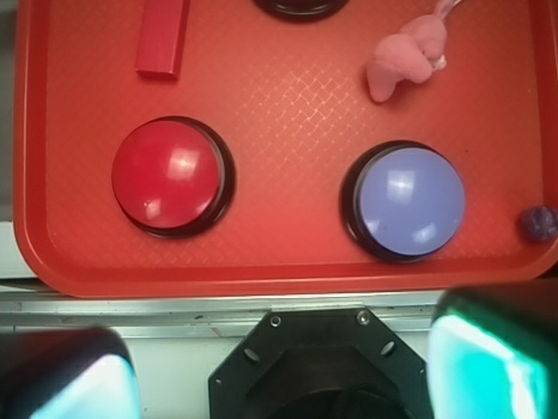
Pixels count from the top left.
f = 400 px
Q1. between the red block near (164, 16) and the pink soft toy near (405, 59) which is further from camera
A1. the red block

Q2. Work out how far the purple button near (407, 199) is from the camera's viewpoint.
A2. 253 mm

Q3. i need the depth for the red tray near (271, 262)
A3. 287 mm

Q4. Report the depth value at the small purple ball near (539, 223).
A4. 271 mm

